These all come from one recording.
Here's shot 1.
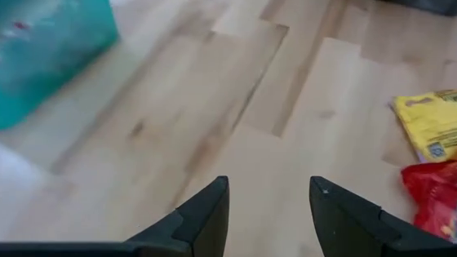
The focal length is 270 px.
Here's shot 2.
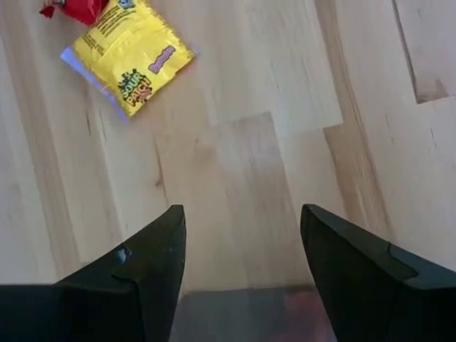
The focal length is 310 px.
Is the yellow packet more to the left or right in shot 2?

left

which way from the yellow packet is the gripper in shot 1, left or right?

left

